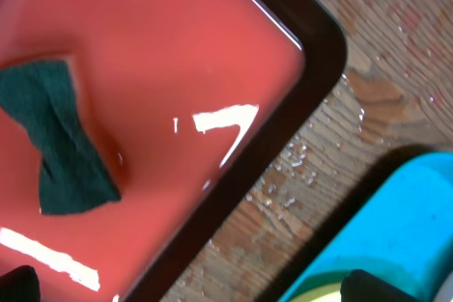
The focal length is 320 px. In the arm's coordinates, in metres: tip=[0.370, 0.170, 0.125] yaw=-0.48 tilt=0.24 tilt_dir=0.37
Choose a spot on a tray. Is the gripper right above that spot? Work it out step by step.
Tray: at (427, 220)
Spot straight below the gripper: (160, 172)
Error right in the picture ≈ 0.227 m
Error up in the picture ≈ -0.051 m
Picture right, in the arm's axes = (cos(yaw), sin(yaw)) = (cos(-0.48), sin(-0.48)) = (0.887, -0.462)
Picture up, in the arm's axes = (-sin(yaw), cos(yaw)) = (0.462, 0.887)
Move = error right * picture right + error up * picture up = 0.227 * (0.887, -0.462) + (-0.051) * (0.462, 0.887) = (0.178, -0.150) m
Target = tip + move = (0.370, 0.170) + (0.178, -0.150) = (0.548, 0.020) m
Length of the move = sqrt(0.178^2 + (-0.150)^2) = 0.233 m
Lined up (within 0.02 m)? 0.233 >= 0.02, so no
